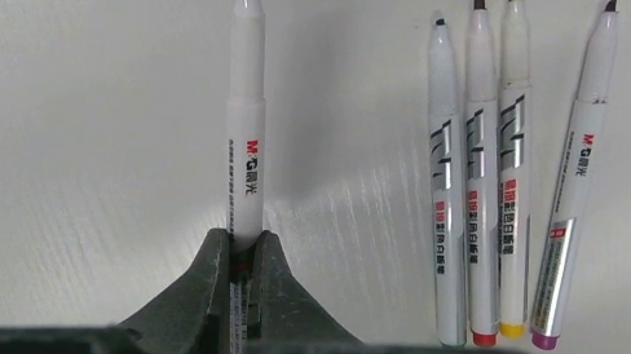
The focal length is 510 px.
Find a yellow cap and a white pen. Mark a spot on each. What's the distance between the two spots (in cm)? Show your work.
Yellow cap: at (508, 330), depth: about 19.7 cm
White pen: at (591, 94), depth: about 17.0 cm
Difference in the image plane: about 8.9 cm
Depth difference = 19.7 - 17.0 = 2.7 cm
Total distance = sqrt(difference in the image plane^2 + depth difference^2) = sqrt(8.9^2 + 2.7^2) = 9.3 cm
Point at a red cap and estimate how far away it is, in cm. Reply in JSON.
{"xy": [476, 336], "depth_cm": 19.8}
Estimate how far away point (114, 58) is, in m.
0.16
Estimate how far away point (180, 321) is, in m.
0.08
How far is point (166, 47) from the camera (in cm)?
16.2
